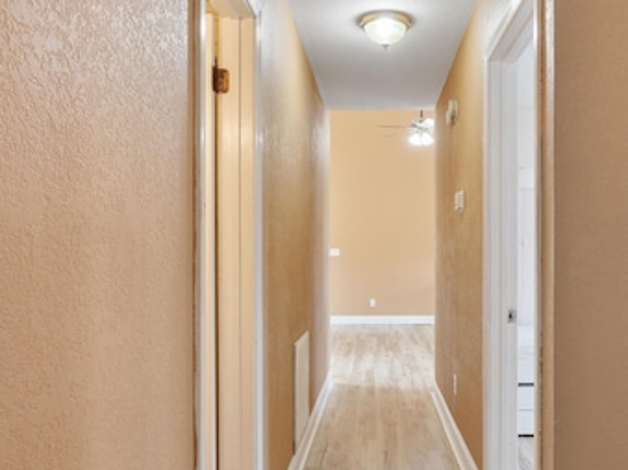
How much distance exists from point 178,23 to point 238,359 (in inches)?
45.9

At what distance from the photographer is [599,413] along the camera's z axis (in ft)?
4.91

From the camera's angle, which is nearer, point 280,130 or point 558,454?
point 558,454

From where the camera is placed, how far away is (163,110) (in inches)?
51.2

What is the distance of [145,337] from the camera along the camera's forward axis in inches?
46.5

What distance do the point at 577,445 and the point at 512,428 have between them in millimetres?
965

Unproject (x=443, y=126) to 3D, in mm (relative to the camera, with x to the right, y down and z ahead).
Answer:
(1024, -838, 4419)

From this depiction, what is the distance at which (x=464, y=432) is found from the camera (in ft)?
10.2

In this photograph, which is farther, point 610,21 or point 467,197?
point 467,197

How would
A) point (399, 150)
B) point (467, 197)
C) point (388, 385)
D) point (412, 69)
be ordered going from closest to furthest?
point (467, 197) → point (412, 69) → point (388, 385) → point (399, 150)

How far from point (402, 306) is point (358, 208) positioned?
1.78 m

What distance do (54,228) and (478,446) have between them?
93.3 inches

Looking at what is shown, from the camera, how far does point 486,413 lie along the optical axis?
246 cm

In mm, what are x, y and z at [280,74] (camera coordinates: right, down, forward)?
(-140, -742, 2762)

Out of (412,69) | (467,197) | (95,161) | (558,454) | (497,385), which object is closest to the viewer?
(95,161)

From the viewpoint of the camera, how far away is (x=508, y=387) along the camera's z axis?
2.42 meters

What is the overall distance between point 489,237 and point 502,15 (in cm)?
92

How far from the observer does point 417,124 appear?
7.18m

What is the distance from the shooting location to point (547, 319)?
5.11 ft

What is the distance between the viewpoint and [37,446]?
83cm

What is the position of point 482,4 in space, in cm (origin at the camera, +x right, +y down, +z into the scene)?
(82, -110, 273)

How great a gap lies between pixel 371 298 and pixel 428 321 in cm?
101
